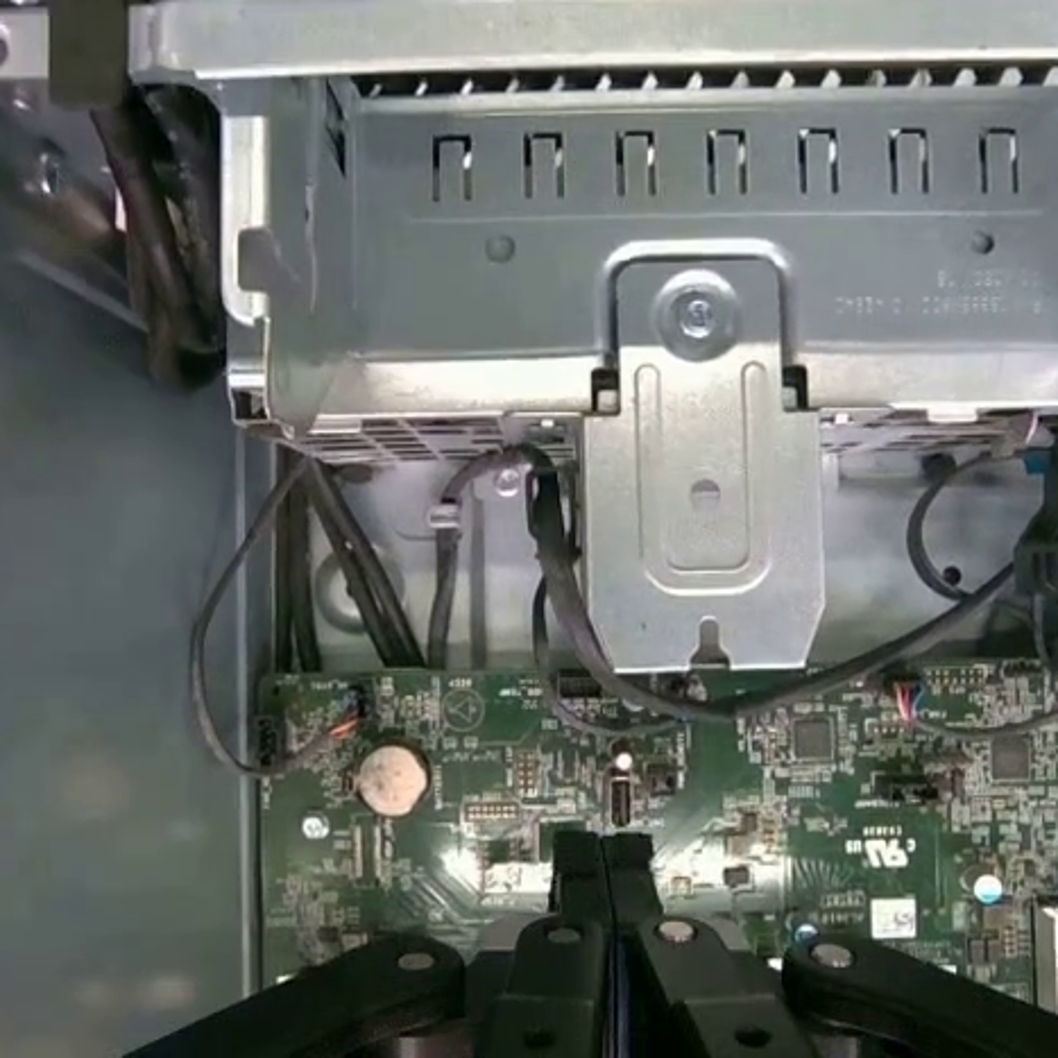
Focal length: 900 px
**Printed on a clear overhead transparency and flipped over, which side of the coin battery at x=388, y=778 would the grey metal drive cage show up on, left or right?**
Left

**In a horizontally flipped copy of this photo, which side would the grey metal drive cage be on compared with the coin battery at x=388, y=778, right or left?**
Left

